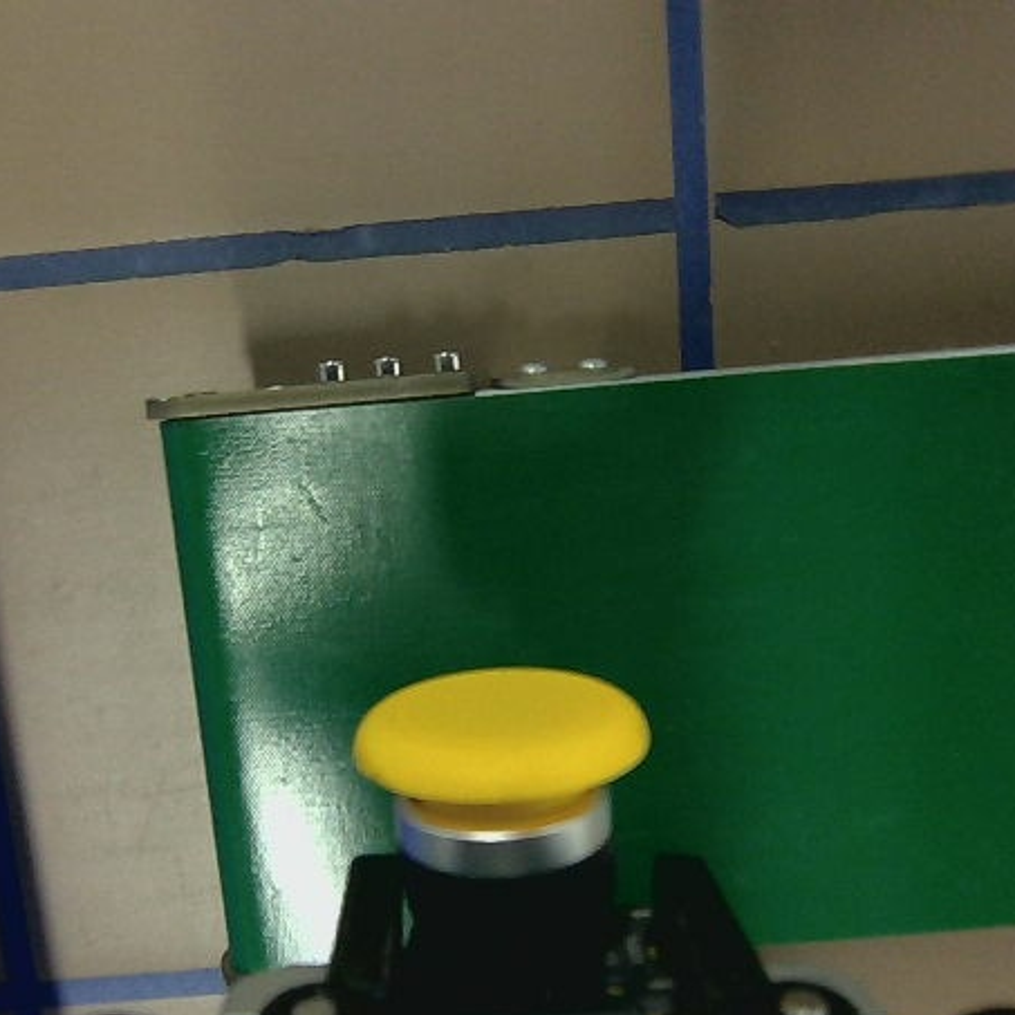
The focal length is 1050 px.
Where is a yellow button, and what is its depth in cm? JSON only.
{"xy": [489, 738], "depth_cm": 14.8}
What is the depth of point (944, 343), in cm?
30.9
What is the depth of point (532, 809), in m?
0.14
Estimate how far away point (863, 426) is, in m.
0.24
